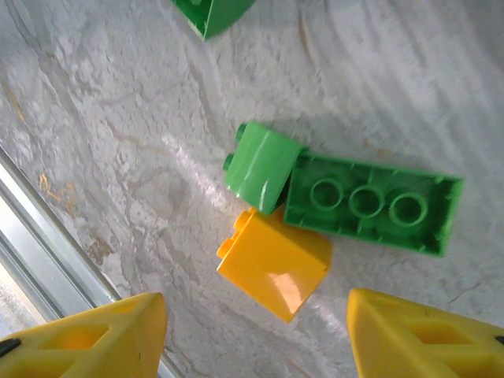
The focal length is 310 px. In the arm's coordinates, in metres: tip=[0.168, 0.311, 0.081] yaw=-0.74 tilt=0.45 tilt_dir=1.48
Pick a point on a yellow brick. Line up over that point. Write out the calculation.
Yellow brick: at (275, 264)
Going straight down, the gripper lands at: (278, 269)
Offset right in the image ≈ -0.002 m
Offset up in the image ≈ 0.002 m
Image right, in the arm's axes = (cos(yaw), sin(yaw)) = (cos(-0.74), sin(-0.74)) = (0.738, -0.674)
Image up, in the arm's axes = (-sin(yaw), cos(yaw)) = (0.674, 0.738)
Move = offset right · image right + offset up · image up = -0.002 · (0.738, -0.674) + 0.002 · (0.674, 0.738) = (0.000, 0.003) m
New position = tip + move = (0.168, 0.311) + (0.000, 0.003) = (0.168, 0.314) m
Distance to move = √(0.000² + 0.003²) = 0.003 m
Lined up already (within 0.02 m)? 0.003 < 0.02, so yes
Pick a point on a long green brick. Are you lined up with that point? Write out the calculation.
Long green brick: at (366, 203)
Going straight down, the gripper lands at: (278, 269)
Offset right in the image ≈ 0.034 m
Offset up in the image ≈ 0.025 m
Image right, in the arm's axes = (cos(yaw), sin(yaw)) = (cos(-0.74), sin(-0.74)) = (0.738, -0.674)
Image up, in the arm's axes = (-sin(yaw), cos(yaw)) = (0.674, 0.738)
Move = offset right · image right + offset up · image up = 0.034 · (0.738, -0.674) + 0.025 · (0.674, 0.738) = (0.042, -0.004) m
New position = tip + move = (0.168, 0.311) + (0.042, -0.004) = (0.210, 0.307) m
Distance to move = √(0.042² + (-0.004)²) = 0.042 m
Lined up (within 0.02 m)? 0.042 ≥ 0.02, so no
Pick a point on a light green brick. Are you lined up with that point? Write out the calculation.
Light green brick: at (260, 167)
Going straight down, the gripper lands at: (278, 269)
Offset right in the image ≈ -0.008 m
Offset up in the image ≈ 0.041 m
Image right, in the arm's axes = (cos(yaw), sin(yaw)) = (cos(-0.74), sin(-0.74)) = (0.738, -0.674)
Image up, in the arm's axes = (-sin(yaw), cos(yaw)) = (0.674, 0.738)
Move = offset right · image right + offset up · image up = -0.008 · (0.738, -0.674) + 0.041 · (0.674, 0.738) = (0.022, 0.036) m
New position = tip + move = (0.168, 0.311) + (0.022, 0.036) = (0.190, 0.347) m
Distance to move = √(0.022² + 0.036²) = 0.042 m
Lined up (within 0.02 m)? 0.042 ≥ 0.02, so no
